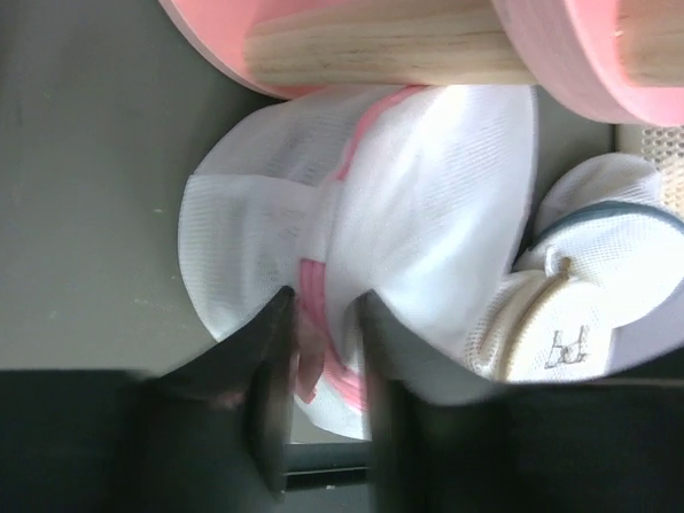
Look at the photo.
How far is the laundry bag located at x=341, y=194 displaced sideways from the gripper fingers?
0.005 metres right.

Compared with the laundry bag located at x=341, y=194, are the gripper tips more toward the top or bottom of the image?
Bottom.

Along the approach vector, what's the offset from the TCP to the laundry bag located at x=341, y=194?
0.015 metres.

